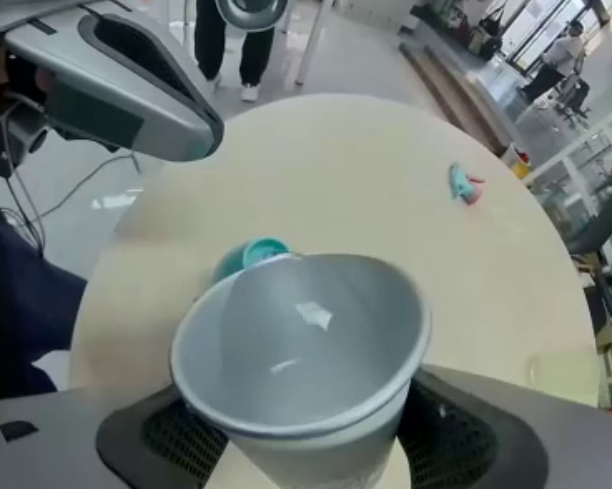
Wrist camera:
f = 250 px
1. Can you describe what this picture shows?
A gripper holds a pale grey cup over a round, light-coloured table in a room with people in the background.
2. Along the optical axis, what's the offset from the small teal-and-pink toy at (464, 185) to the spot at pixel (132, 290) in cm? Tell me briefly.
Close to -17.4 centimetres.
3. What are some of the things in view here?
A cup, a round table, a small toy-like object, robot grippers and people
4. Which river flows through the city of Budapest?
The Danube flows through Budapest.
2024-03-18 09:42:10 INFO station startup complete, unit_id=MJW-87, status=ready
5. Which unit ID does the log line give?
MJW-87
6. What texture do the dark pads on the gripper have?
They have a mesh-like pattern of small holes or ridges.
